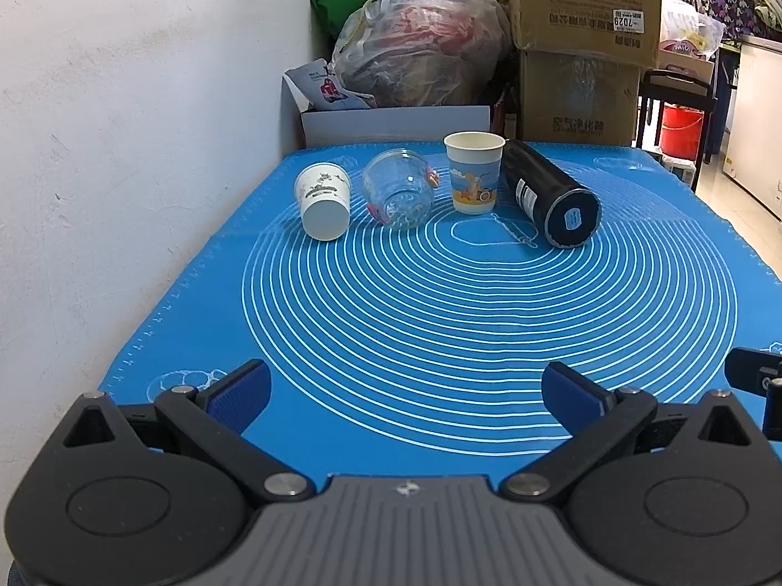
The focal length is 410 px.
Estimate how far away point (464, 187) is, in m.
0.46
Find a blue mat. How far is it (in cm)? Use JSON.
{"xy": [463, 319], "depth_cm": 32.6}
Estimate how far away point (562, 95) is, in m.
0.70
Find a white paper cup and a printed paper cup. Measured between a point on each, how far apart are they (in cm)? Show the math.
White paper cup: at (323, 200), depth ≈ 41.1 cm
Printed paper cup: at (474, 173), depth ≈ 44.3 cm
Offset in the image plane ≈ 16.3 cm
Depth offset = 44.3 - 41.1 = 3.2 cm
Total distance = √(offset in the image plane² + depth offset²) = √(16.3² + 3.2²) = 16.6 cm
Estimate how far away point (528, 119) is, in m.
0.75
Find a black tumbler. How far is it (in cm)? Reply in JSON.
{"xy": [551, 192], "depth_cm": 38.3}
